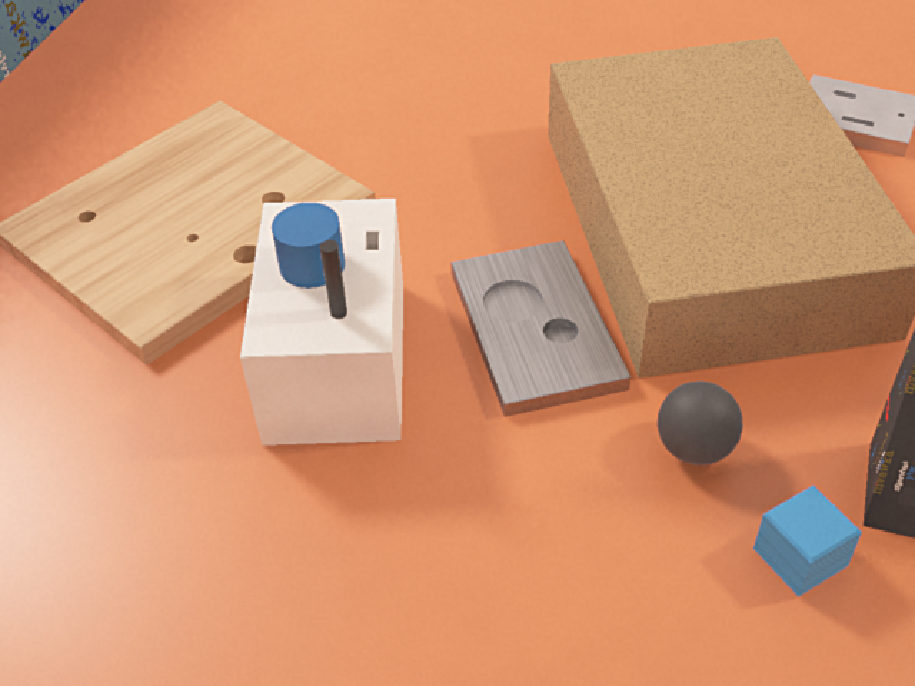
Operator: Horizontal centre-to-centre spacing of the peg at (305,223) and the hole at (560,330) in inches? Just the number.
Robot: 4.9
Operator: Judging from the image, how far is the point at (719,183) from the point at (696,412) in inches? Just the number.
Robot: 5.8
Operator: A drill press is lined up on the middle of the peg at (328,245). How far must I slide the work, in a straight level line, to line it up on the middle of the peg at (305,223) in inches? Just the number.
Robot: 1.4
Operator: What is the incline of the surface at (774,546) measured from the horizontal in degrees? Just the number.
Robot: 90
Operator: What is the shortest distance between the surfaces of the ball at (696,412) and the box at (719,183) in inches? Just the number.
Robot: 1.1
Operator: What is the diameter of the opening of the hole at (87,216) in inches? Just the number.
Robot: 0.4
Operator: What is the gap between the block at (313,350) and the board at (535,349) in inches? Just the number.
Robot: 1.1
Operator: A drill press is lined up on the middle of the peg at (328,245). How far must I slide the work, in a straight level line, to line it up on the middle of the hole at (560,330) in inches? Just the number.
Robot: 4.5
